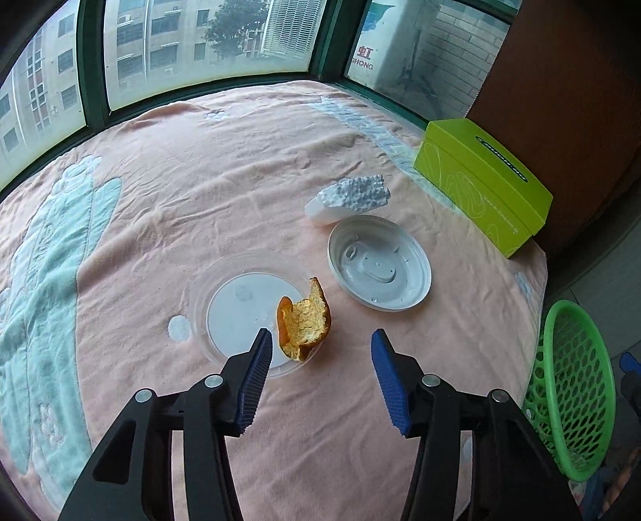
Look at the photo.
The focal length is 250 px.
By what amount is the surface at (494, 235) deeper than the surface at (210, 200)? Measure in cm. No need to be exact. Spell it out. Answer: six centimetres
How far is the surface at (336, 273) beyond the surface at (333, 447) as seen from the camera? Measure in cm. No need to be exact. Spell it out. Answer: five centimetres
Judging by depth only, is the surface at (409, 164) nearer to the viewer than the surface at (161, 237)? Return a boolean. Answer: false
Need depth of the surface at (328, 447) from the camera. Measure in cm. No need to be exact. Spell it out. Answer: thirteen centimetres
